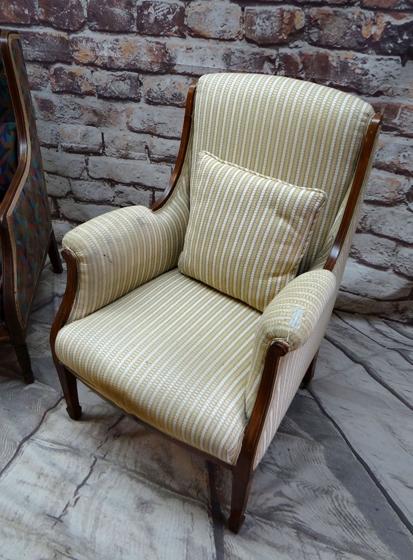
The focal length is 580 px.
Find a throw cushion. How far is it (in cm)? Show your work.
Pixel: (245, 230)
Edge pixels: (227, 162), (263, 309)
Span in the image = sqrt((263 - 227)^2 + (309 - 162)^2) = 151 px
Actual span ≈ 43.7 cm
Distance = focal length * actual span / span in the image = 580 * 43.7 / 151 = 167.9 cm
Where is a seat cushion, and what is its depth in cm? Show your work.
Pixel: (169, 359)
Edge pixels: (84, 317), (243, 398)
Span in the image = sqrt((243 - 84)^2 + (398 - 317)^2) = 178 px
Actual span ≈ 47.5 cm
Distance = focal length * actual span / span in the image = 580 * 47.5 / 178 = 154.8 cm
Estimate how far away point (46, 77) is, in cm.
225.1
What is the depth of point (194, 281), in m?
1.82
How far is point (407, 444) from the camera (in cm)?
182.0
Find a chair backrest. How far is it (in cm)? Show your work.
Pixel: (283, 135)
Edge pixels: (197, 89), (353, 170)
Span in the image = sqrt((353 - 197)^2 + (170 - 89)^2) = 176 px
Actual span ≈ 50.1 cm
Distance = focal length * actual span / span in the image = 580 * 50.1 / 176 = 165.1 cm
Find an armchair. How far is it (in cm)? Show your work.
Pixel: (195, 322)
Edge pixels: (148, 426), (309, 83)
Span in the image = sqrt((309 - 148)^2 + (426 - 83)^2) = 379 px
Actual span ≈ 104.8 cm
Distance = focal length * actual span / span in the image = 580 * 104.8 / 379 = 160.4 cm
